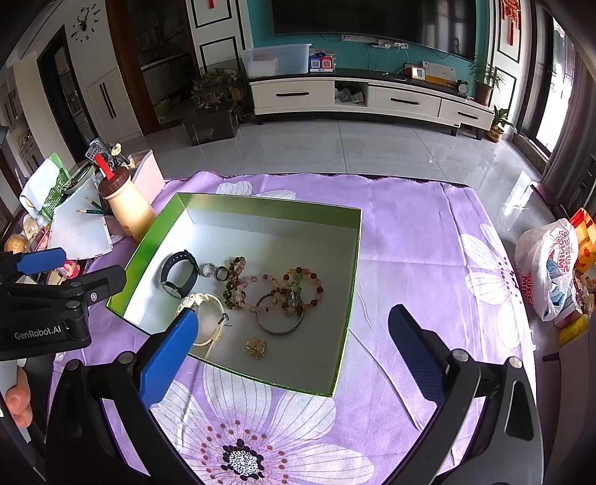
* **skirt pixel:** can't see any skirt
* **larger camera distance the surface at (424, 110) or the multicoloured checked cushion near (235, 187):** can't see any multicoloured checked cushion
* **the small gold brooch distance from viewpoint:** 23.0 cm
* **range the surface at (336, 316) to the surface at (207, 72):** 204.3 cm
